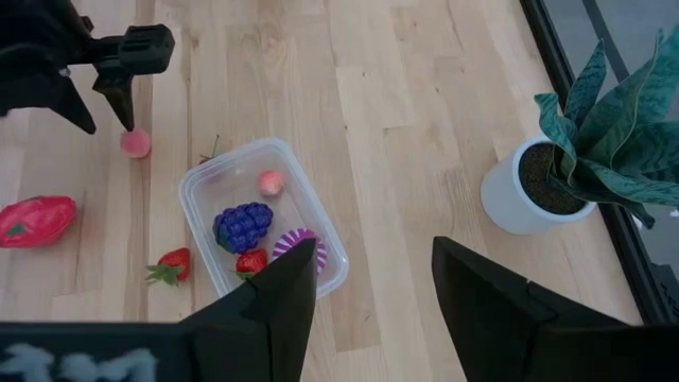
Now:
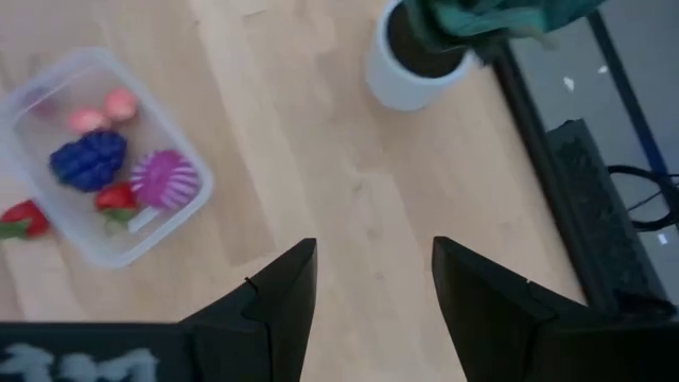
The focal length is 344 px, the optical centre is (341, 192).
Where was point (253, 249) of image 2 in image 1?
[357, 337]
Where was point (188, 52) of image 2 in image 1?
[333, 150]
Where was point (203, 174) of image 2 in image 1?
[339, 258]
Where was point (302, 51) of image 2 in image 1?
[428, 165]
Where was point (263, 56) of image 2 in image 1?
[394, 164]
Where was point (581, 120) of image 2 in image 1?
[668, 266]
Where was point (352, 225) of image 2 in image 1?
hidden
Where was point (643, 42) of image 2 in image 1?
out of view
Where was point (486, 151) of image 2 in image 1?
[590, 287]
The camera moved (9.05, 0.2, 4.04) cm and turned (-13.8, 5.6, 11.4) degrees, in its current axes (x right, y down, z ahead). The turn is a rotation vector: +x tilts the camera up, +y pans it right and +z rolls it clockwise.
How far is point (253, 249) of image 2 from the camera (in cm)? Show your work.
Same point in image 1: (357, 337)
Lens distortion: small
Without the rotation = (357, 337) rotated by (13.8, -5.6, -11.4) degrees = (342, 245)
Disparity in x = 342 - 253 = 89 px
Pixels from centre = 342 - 341 = 1 px
Depth = (focal length * move right - pixels from centre * move ahead) / disparity = (344 * 9.05 - 1 * 4.04) / 89 = (3113.2 - 4.04) / 89 = 3109.16 / 89 = 34.9 cm
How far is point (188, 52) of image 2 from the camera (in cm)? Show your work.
Same point in image 1: (333, 150)
Lens distortion: small
Without the rotation = (333, 150) rotated by (13.8, -5.6, -11.4) degrees = (280, 68)
Disparity in x = 280 - 188 = 92 px
Pixels from centre = 280 - 341 = -61 px
Depth = (focal length * move right - pixels from centre * move ahead) / disparity = (344 * 9.05 - (-61) * 4.04) / 92 = (3113.2 - (-246.44)) / 92 = 3359.64 / 92 = 36.5 cm
